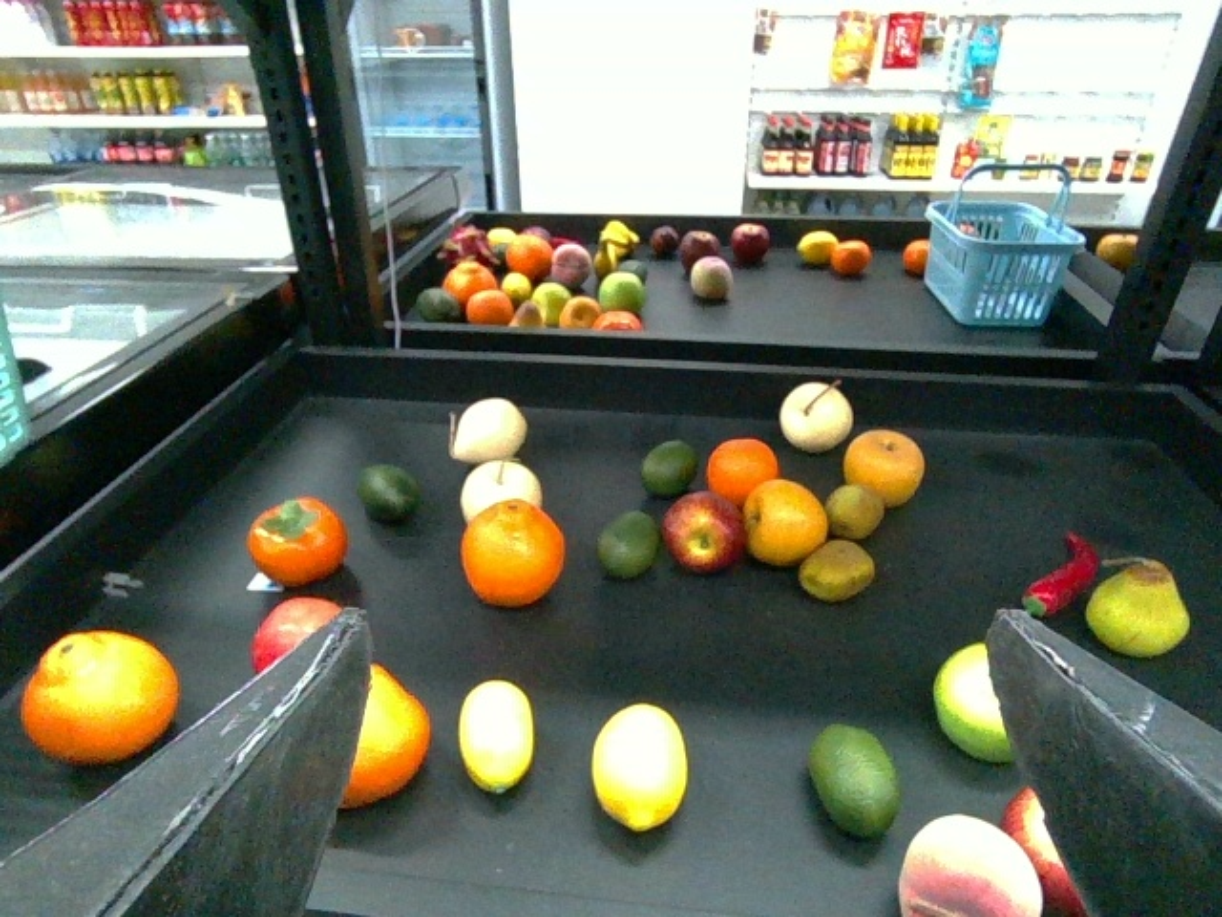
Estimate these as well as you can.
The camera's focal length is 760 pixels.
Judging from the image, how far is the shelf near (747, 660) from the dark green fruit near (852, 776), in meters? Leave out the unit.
0.160

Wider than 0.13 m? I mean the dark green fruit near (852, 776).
No.

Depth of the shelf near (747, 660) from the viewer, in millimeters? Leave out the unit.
664

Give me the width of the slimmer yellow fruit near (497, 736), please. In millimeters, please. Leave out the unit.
55

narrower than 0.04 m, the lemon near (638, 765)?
No.

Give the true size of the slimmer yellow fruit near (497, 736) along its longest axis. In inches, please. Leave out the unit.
3.1

